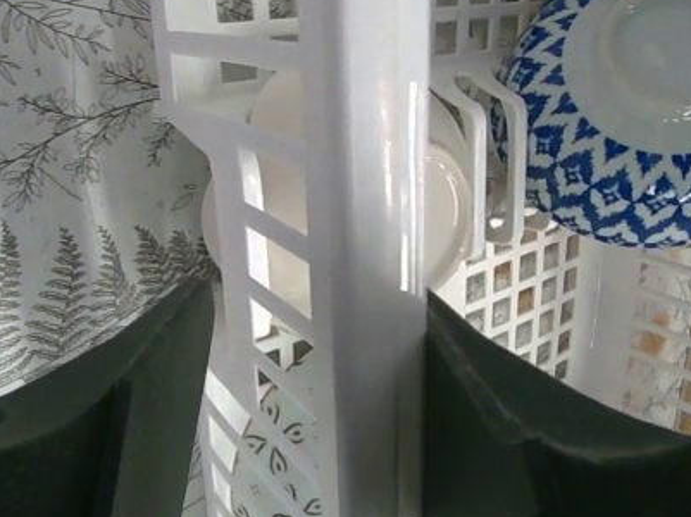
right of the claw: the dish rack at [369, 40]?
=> yes
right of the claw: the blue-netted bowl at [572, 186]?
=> yes
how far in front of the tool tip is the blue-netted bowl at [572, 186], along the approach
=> 0.079 meters
